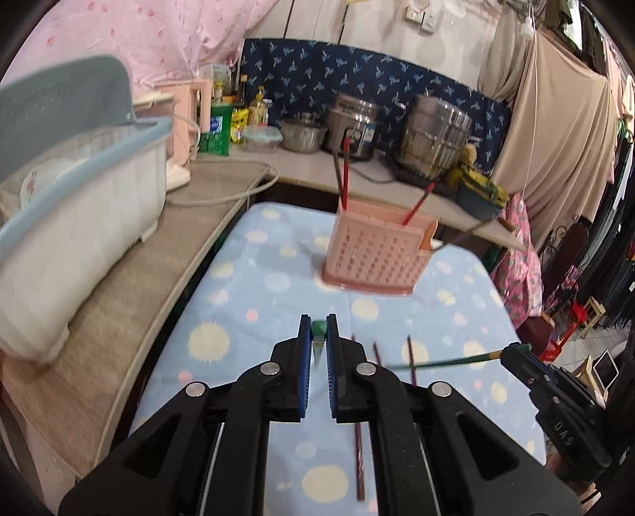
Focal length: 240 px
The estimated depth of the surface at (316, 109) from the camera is 1.07 m.
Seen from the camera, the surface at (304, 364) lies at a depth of 0.08 m.
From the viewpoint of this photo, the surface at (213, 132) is 0.63 m away.
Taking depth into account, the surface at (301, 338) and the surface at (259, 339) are 0.26 m apart.
